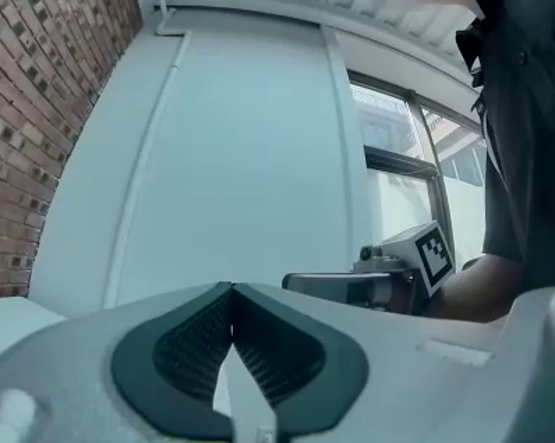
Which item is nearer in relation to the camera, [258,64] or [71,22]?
[71,22]

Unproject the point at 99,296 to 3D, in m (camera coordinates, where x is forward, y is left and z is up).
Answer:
(0.593, 0.618, -0.305)

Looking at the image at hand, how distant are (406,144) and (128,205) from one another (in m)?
1.96

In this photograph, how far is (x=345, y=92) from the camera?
41.69 inches

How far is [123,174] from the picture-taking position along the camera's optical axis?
0.69 m

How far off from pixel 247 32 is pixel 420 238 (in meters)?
1.50

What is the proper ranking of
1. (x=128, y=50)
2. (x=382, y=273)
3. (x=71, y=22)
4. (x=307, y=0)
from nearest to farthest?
1. (x=382, y=273)
2. (x=71, y=22)
3. (x=128, y=50)
4. (x=307, y=0)

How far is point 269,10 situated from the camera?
1.06 m

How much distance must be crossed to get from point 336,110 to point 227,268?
0.94 metres

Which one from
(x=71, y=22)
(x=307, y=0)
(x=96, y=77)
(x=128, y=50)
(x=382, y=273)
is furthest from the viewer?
(x=307, y=0)

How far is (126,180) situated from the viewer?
691 millimetres

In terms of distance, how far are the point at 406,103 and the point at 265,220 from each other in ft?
6.26

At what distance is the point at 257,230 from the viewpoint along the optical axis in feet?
2.62

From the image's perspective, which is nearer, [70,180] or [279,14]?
[70,180]

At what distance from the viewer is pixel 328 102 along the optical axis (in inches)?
40.52

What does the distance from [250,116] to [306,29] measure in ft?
3.29

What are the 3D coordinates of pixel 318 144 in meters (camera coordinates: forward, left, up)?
(0.950, -0.201, 0.353)

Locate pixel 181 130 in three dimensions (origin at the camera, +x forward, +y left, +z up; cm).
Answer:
(79.1, 40.8, 39.4)

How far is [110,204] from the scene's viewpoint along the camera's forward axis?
65.9cm

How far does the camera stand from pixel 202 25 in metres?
0.96

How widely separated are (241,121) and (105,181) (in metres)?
0.66

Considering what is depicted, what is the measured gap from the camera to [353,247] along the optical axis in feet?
2.88

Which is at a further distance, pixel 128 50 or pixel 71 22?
pixel 128 50
